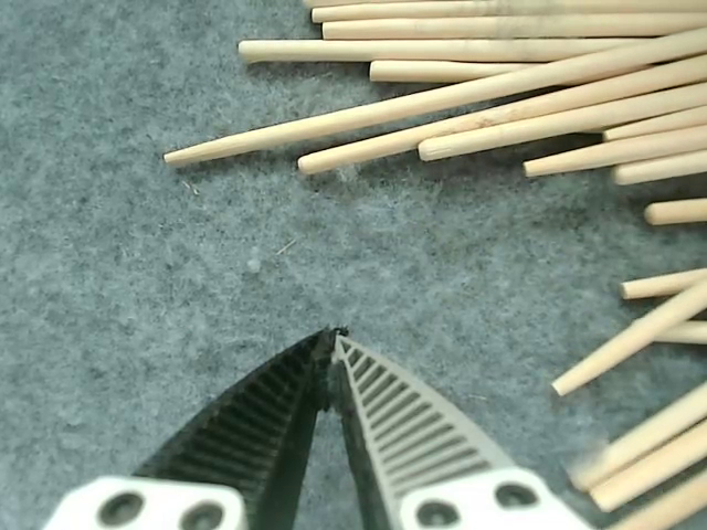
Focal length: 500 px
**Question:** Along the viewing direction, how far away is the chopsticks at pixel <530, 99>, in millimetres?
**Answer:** 129

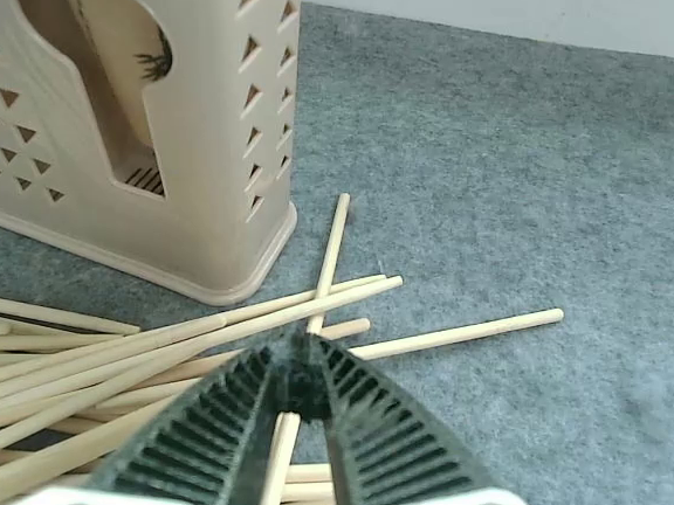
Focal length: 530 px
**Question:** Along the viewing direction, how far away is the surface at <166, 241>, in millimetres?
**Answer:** 208

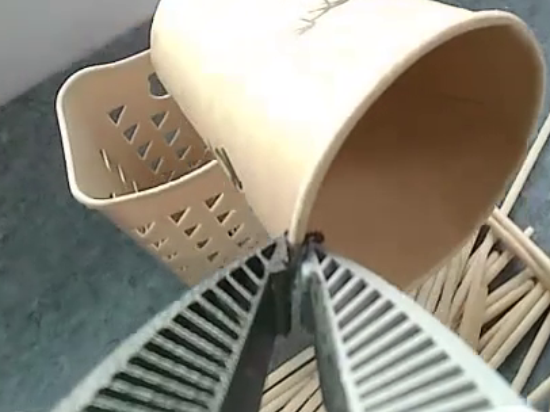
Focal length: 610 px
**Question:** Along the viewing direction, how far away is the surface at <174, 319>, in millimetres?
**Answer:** 108

